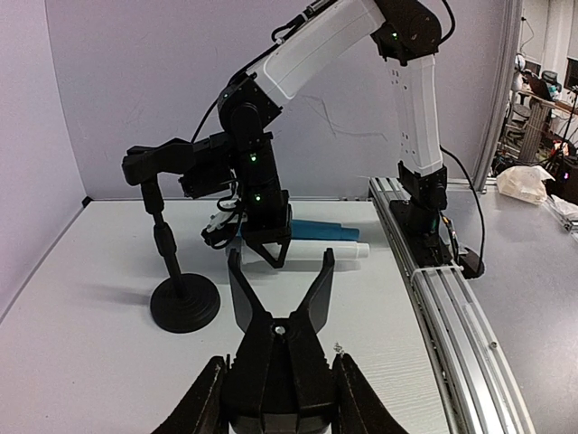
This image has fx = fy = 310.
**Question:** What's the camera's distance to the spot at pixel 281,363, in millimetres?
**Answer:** 82

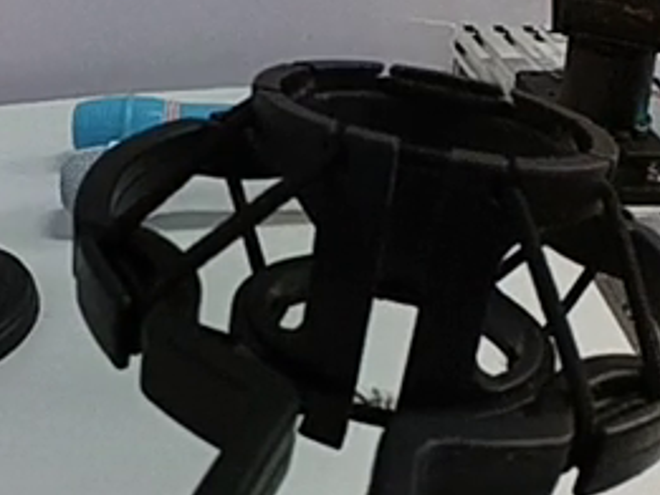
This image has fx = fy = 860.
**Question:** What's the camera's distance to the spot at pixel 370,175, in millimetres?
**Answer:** 98

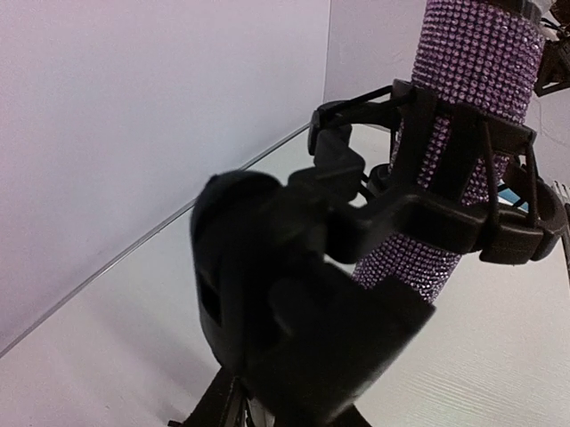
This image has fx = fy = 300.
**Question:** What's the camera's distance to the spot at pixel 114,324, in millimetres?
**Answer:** 346

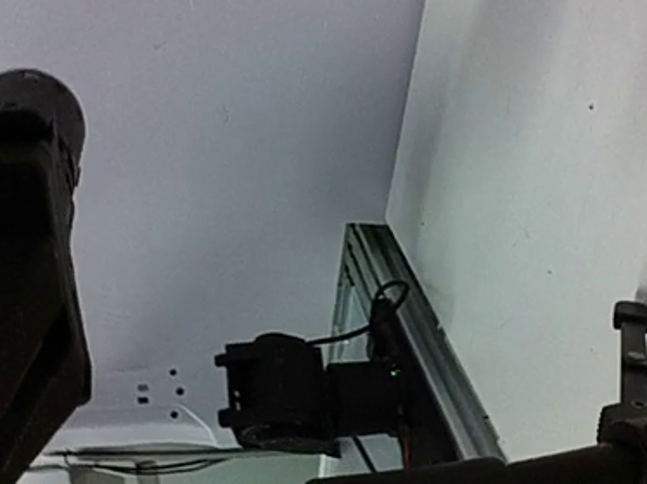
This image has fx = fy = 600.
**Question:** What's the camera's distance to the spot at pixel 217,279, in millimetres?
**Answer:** 628

